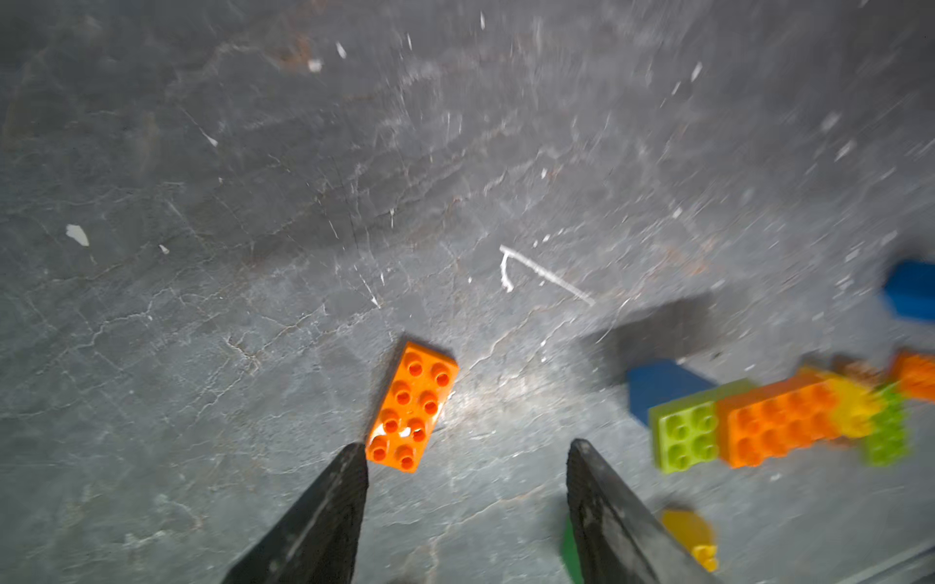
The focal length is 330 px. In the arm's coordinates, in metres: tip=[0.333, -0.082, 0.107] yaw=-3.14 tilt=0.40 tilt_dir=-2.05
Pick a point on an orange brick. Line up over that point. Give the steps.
Orange brick: at (426, 372)
Going straight down, the gripper lands at: (435, 359)
Error right in the picture ≈ -0.005 m
Error up in the picture ≈ -0.006 m
Picture right, in the arm's axes = (cos(yaw), sin(yaw)) = (cos(-3.14), sin(-3.14)) = (-1.000, -0.002)
Picture up, in the arm's axes = (-sin(yaw), cos(yaw)) = (0.002, -1.000)
Move = error right × picture right + error up × picture up = -0.005 × (-1.000, -0.002) + (-0.006) × (0.002, -1.000) = (0.005, 0.006) m
Goal = tip + move = (0.333, -0.082) + (0.005, 0.006) = (0.338, -0.076) m
Distance to move = √(0.005² + 0.006²) = 0.008 m
Lined up before moving (within 0.02 m)? 0.008 < 0.02, so yes
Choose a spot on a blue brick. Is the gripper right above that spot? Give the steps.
Blue brick: at (660, 382)
Going straight down, the gripper lands at: (435, 359)
Error right in the picture ≈ 0.138 m
Error up in the picture ≈ -0.021 m
Picture right, in the arm's axes = (cos(yaw), sin(yaw)) = (cos(-3.14), sin(-3.14)) = (-1.000, -0.002)
Picture up, in the arm's axes = (-sin(yaw), cos(yaw)) = (0.002, -1.000)
Move = error right × picture right + error up × picture up = 0.138 × (-1.000, -0.002) + (-0.021) × (0.002, -1.000) = (-0.138, 0.021) m
Goal = tip + move = (0.333, -0.082) + (-0.138, 0.021) = (0.195, -0.061) m
Distance to move = √((-0.138)² + 0.021²) = 0.140 m
Lined up (within 0.02 m)? 0.140 ≥ 0.02, so no
